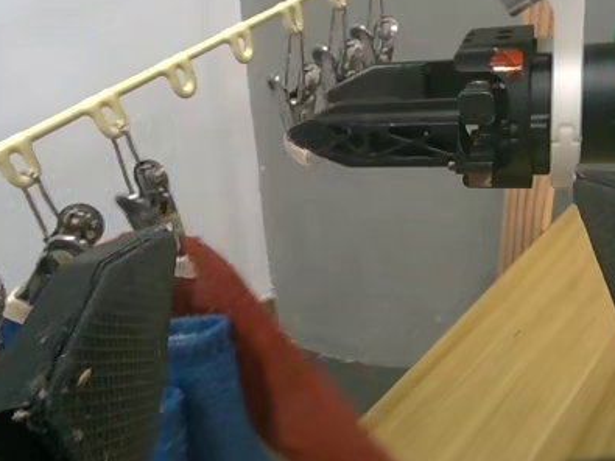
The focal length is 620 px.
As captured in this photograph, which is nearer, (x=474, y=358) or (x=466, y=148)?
(x=466, y=148)

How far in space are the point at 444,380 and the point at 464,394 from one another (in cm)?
1.8

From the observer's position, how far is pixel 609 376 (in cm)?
44.1

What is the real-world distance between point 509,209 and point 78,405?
20.57 inches

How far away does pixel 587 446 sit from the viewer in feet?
1.288

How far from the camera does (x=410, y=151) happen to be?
227 mm

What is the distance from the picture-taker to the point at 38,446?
6.5cm

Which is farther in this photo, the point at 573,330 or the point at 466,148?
the point at 573,330

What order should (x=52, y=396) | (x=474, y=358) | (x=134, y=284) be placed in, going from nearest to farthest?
(x=52, y=396)
(x=134, y=284)
(x=474, y=358)

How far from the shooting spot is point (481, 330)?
0.486m

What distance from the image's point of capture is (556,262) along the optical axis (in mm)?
563

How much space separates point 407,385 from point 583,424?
0.118 meters

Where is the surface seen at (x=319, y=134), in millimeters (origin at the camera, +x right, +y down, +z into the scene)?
(5, -37, 236)

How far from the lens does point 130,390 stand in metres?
0.083

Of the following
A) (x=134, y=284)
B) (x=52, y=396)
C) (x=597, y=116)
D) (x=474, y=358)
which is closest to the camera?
(x=52, y=396)

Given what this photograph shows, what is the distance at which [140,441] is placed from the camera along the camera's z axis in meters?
0.086

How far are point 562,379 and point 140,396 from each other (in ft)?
1.370

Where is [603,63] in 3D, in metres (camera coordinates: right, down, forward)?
(0.102, -0.057, 0.203)

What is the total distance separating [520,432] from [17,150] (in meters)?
0.346

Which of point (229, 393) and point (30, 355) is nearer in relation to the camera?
point (30, 355)

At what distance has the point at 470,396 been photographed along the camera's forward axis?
431 millimetres

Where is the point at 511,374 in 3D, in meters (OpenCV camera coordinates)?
(0.148, 0.103, 0.447)

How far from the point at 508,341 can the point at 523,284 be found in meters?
0.081
